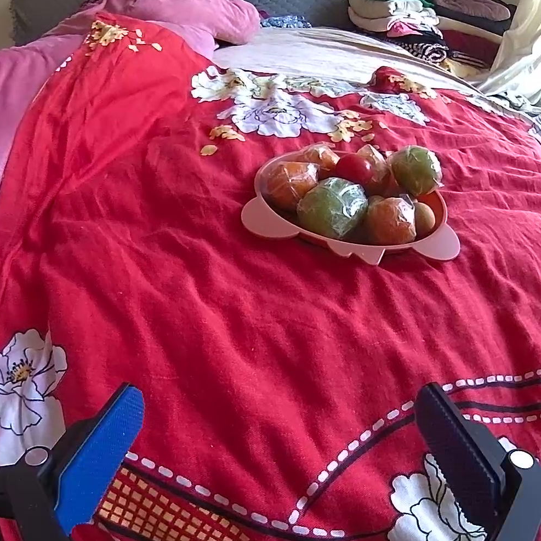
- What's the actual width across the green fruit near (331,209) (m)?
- 0.044 metres
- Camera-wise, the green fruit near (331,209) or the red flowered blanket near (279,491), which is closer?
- The red flowered blanket
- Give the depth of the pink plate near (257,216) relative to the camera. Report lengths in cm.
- 22.7 centimetres
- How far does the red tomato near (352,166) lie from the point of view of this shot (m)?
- 0.242 metres
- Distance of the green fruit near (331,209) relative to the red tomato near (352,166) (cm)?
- 5.2 centimetres
